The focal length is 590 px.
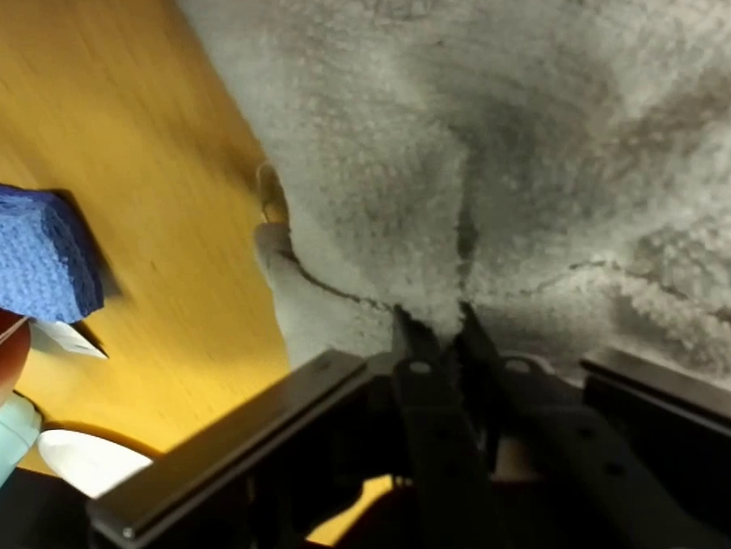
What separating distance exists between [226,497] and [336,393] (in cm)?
3.2

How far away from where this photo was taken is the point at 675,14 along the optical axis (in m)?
0.119

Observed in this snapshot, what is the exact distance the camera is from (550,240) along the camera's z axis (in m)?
0.139

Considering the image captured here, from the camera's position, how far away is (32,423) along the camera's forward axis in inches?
17.59

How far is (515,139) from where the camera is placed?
5.47 inches

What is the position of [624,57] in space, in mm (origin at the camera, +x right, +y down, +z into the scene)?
(52, -44, 124)

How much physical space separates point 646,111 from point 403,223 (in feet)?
0.188

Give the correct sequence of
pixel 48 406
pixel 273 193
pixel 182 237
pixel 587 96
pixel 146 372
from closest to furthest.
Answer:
1. pixel 587 96
2. pixel 273 193
3. pixel 182 237
4. pixel 146 372
5. pixel 48 406

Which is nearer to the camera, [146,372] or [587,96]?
[587,96]

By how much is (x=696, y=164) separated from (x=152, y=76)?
15.2cm

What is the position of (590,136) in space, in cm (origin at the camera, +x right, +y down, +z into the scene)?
(4.9, -3.0, 13.2)

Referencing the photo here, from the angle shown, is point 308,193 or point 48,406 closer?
point 308,193

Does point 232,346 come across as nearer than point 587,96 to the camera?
No

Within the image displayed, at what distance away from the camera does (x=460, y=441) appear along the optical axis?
9.3cm

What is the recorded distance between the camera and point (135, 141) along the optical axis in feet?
0.679

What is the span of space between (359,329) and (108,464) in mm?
415

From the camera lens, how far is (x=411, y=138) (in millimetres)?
143

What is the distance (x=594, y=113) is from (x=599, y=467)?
0.255 ft

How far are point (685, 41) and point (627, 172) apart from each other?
0.087 feet

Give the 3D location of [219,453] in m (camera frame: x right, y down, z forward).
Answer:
(-0.023, 0.029, 0.093)

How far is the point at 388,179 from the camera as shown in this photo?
0.477ft

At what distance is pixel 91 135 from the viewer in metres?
0.211

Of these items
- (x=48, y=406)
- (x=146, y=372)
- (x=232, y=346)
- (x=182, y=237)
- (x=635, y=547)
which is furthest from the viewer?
(x=48, y=406)
